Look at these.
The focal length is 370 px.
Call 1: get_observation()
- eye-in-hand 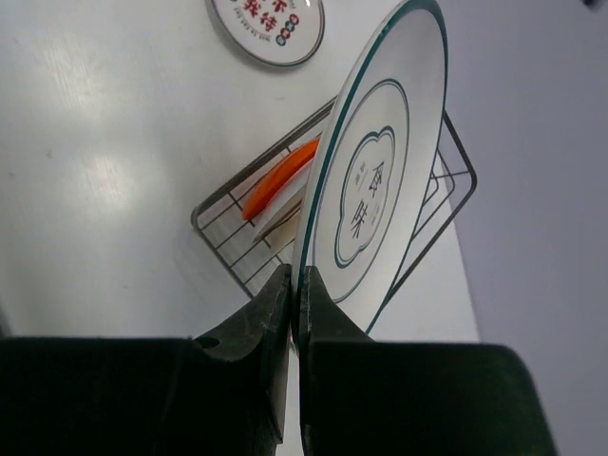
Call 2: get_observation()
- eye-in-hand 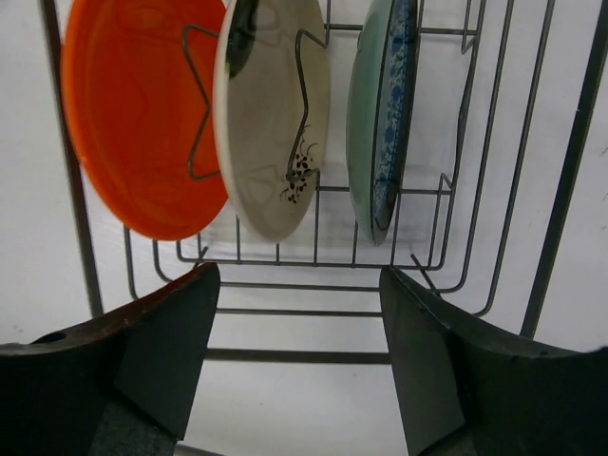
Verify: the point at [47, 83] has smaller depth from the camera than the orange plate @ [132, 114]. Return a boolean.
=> False
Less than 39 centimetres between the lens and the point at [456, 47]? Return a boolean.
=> True
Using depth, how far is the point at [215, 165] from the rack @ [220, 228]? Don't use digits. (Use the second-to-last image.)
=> Eight centimetres.
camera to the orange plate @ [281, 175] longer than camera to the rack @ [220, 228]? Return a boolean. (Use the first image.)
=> False
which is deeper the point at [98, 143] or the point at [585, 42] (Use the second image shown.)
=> The point at [585, 42].
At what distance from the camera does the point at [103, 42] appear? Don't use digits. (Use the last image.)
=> Sixteen centimetres.
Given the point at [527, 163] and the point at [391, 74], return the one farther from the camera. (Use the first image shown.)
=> The point at [527, 163].
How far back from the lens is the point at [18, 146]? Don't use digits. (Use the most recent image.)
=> Twenty-nine centimetres.
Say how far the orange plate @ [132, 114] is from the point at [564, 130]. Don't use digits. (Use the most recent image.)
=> Thirty centimetres.
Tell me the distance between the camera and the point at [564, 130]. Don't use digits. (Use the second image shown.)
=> Twenty-eight centimetres.
